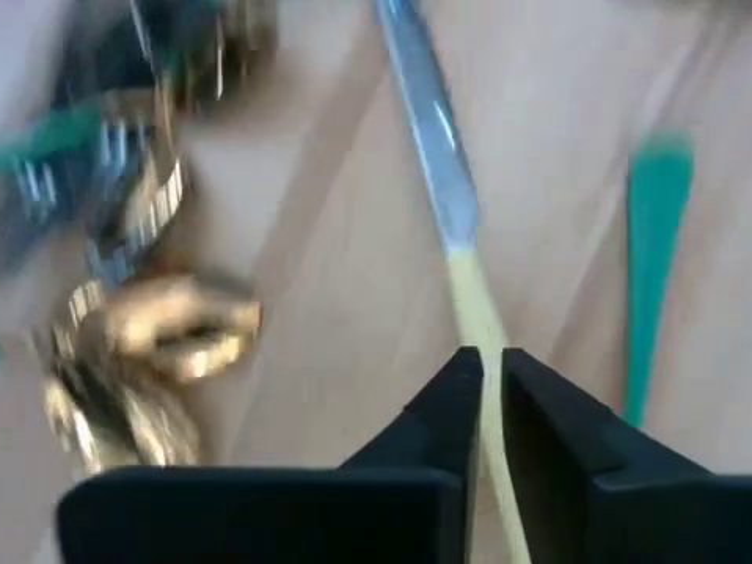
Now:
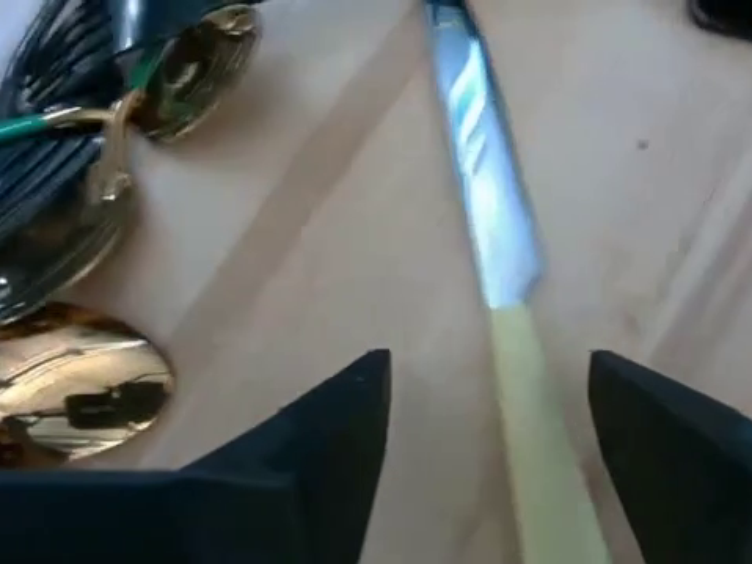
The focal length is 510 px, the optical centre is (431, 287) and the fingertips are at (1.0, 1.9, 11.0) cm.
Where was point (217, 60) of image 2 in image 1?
[229, 48]
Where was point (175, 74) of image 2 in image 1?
[199, 63]
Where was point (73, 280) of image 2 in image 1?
[166, 239]
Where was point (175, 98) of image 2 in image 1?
[203, 84]
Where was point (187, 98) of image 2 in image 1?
[213, 83]
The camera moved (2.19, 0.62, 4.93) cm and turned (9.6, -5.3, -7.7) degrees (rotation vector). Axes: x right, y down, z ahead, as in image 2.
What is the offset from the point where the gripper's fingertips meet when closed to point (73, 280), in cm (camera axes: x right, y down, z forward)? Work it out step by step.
Match in image 1: (166, 239)
Lens distortion: small
Corrected for the turn = (166, 239) rotated by (-9.6, 5.3, 7.7) degrees = (228, 294)
Disparity in x = 228 - 73 = 155 px
Pixels from centre = 228 - 431 = -203 px
Depth = (focal length × move right - pixels from centre × move ahead) / disparity = (510 × 2.19 - (-203) × 4.93) / 155 = (1116.9 - (-1000.79)) / 155 = 2117.69 / 155 = 13.7 cm
Right of the camera ≈ -9.8 cm
Down from the camera ≈ -0.2 cm
From the fingertips = (right, down, depth) - fingertips = (-9.8, -0.2, 13.7) - (1.0, 1.9, 11.0) = (-10.8, -2.1, 2.7) cm
Between the fingers? no
